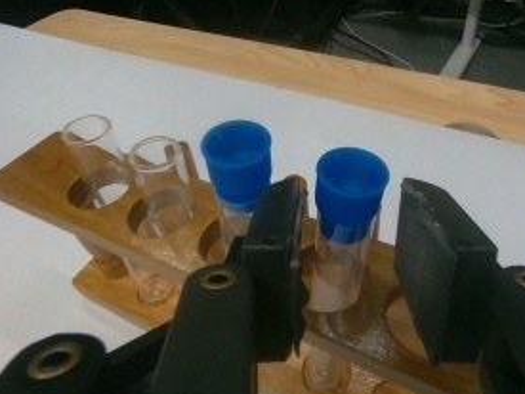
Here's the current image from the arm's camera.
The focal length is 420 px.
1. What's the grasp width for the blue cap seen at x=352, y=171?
12mm
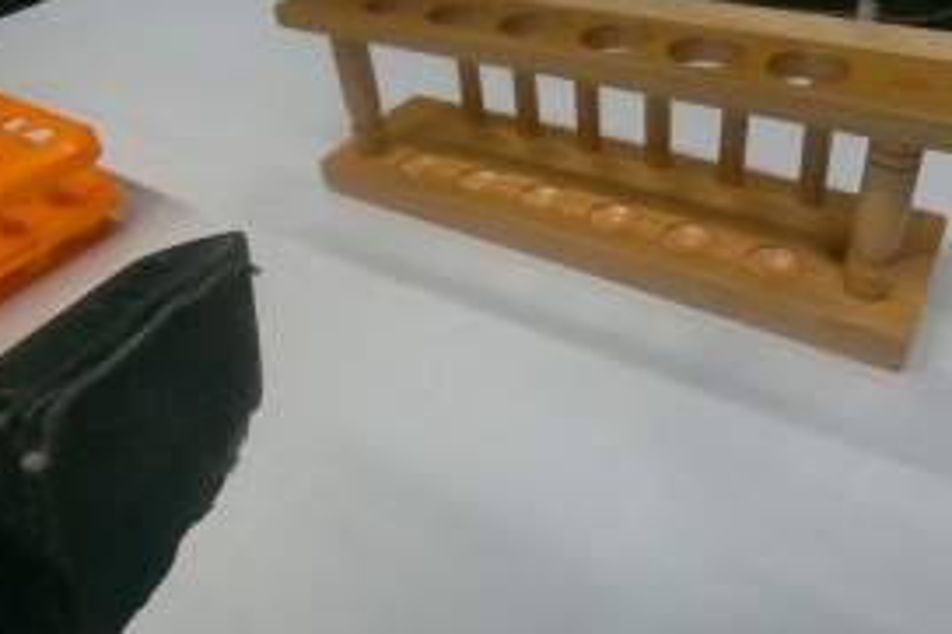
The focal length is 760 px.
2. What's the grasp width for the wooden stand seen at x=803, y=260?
88mm
